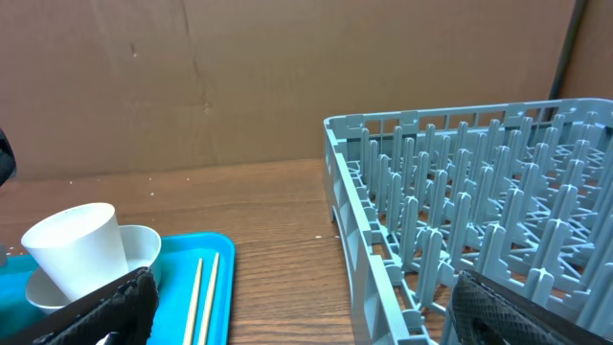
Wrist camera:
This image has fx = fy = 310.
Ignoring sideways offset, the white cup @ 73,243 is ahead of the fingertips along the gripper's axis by 154 millimetres.
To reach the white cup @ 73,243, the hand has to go left.
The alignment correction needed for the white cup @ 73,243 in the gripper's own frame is 211 millimetres to the left and 105 millimetres down.
